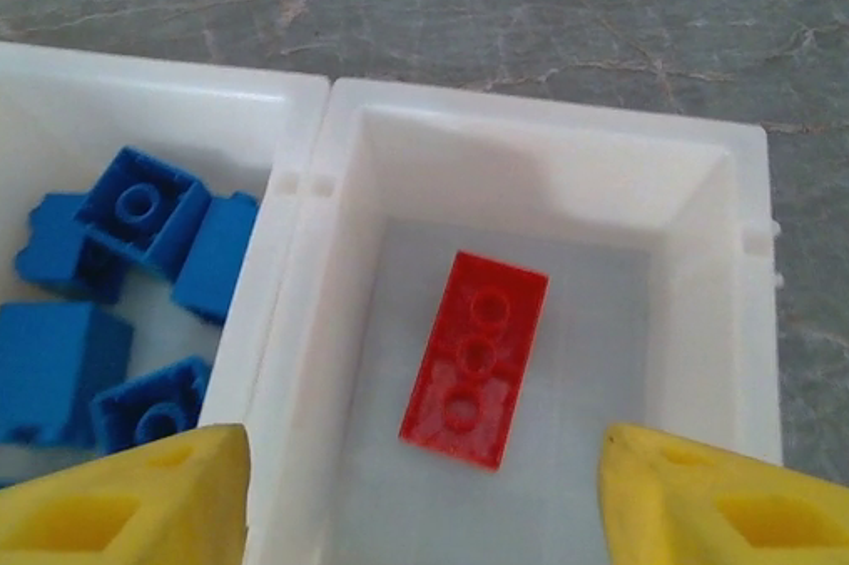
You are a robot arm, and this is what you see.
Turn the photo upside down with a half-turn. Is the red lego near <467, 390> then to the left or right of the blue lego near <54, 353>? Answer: left
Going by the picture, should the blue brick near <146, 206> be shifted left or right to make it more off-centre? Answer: left
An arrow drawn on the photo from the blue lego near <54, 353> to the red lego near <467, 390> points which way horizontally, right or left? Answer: right
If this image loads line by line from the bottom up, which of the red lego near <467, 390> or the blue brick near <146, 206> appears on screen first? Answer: the red lego
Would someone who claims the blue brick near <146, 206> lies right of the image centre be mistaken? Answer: yes
